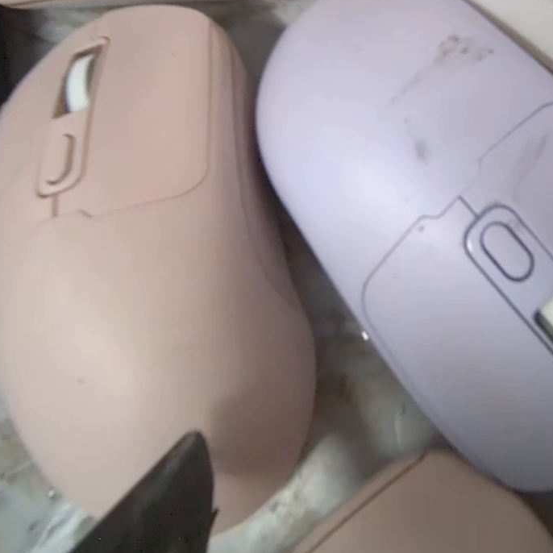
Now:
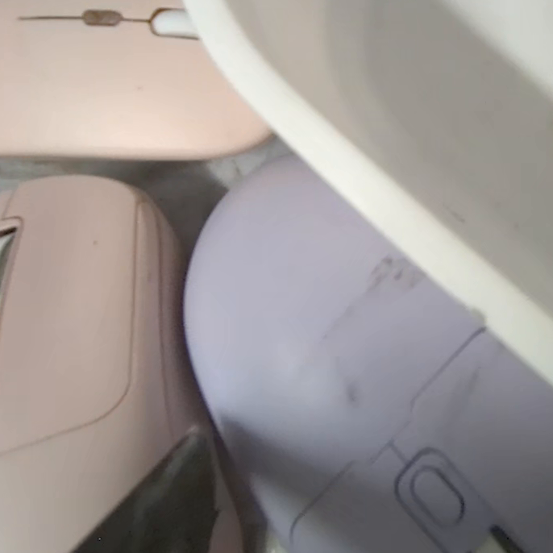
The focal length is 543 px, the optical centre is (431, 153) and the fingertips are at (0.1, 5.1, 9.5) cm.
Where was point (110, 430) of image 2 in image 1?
[191, 208]
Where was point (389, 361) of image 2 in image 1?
[457, 124]
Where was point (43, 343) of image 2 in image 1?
[129, 129]
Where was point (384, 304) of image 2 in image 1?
[452, 74]
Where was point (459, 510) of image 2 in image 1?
[529, 266]
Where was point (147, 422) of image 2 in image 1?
[224, 208]
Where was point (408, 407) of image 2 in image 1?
[476, 164]
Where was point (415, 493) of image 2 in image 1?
[484, 246]
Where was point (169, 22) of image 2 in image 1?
out of view
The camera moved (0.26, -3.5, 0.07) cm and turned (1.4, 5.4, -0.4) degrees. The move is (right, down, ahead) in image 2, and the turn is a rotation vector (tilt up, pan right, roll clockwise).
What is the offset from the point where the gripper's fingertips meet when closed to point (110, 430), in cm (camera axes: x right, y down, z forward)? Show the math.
Match in image 1: (191, 208)
Lens distortion: small
Without the rotation = (191, 208) rotated by (-1.4, -5.4, 0.4) degrees = (126, 222)
Shift in y = 222 − 430 = -208 px
Pixels from centre = 222 − 153 = 69 px
Depth = (focal length × move down − pixels from centre × move ahead) / shift = (543 × (-3.5) − 69 × 0.07) / (-208) = (-1900.5 − 4.83) / (-208) = -1905.33 / (-208) = 9.2 cm
Right of the camera ≈ -5.4 cm
Down from the camera ≈ 4.3 cm
Offset = (right, down, depth) − fingertips = (-5.4, 4.3, 9.2) − (0.1, 5.1, 9.5) = (-5.5, -0.8, -0.3) cm
Between the fingers? no
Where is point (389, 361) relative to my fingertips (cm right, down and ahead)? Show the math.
Match in image 1: (457, 124)
Lens distortion: small
Without the rotation = (457, 124) rotated by (-1.4, -5.4, 0.4) degrees = (406, 137)
Shift in y = 137 − 361 = -224 px
Pixels from centre = 137 − 153 = -16 px
Depth = (focal length × move down − pixels from centre × move ahead) / shift = (543 × (-3.5) − (-16) × 0.07) / (-224) = (-1900.5 − (-1.12)) / (-224) = -1899.38 / (-224) = 8.5 cm
Right of the camera ≈ -0.6 cm
Down from the camera ≈ 3.0 cm
Offset = (right, down, depth) − fingertips = (-0.6, 3.0, 8.5) − (0.1, 5.1, 9.5) = (-0.7, -2.1, -1.0) cm
Between the fingers? no
